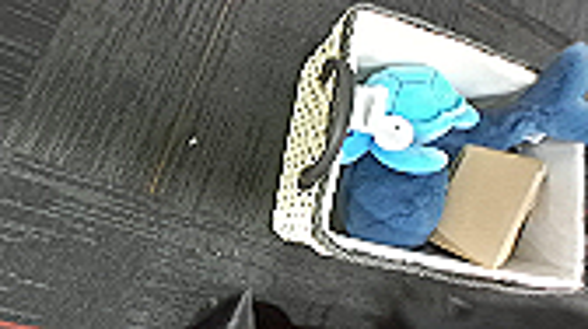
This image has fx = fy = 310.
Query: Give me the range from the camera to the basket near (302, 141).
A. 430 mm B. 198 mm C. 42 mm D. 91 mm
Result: A. 430 mm
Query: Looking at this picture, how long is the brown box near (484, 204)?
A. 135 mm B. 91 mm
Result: A. 135 mm
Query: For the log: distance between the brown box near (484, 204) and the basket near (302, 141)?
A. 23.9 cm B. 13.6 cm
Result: A. 23.9 cm
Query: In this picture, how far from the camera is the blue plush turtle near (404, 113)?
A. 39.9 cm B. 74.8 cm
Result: A. 39.9 cm
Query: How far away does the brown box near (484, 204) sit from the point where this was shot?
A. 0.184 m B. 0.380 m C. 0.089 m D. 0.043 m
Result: B. 0.380 m
